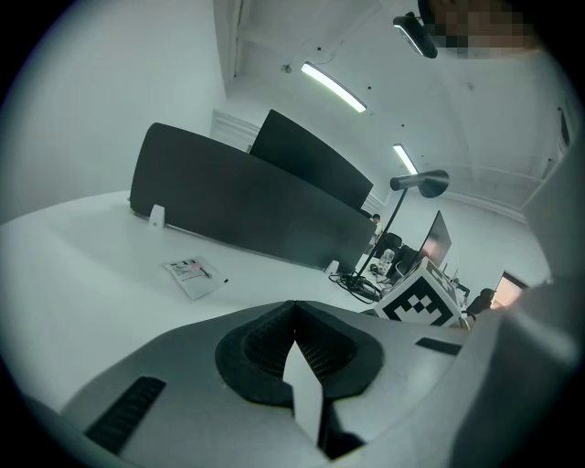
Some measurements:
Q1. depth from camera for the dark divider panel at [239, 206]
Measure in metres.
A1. 0.338

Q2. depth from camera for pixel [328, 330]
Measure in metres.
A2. 0.068

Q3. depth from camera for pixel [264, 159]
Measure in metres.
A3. 0.456

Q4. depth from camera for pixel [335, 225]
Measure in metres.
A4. 0.449

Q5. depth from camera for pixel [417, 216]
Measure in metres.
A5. 3.150

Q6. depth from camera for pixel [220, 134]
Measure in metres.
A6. 2.552

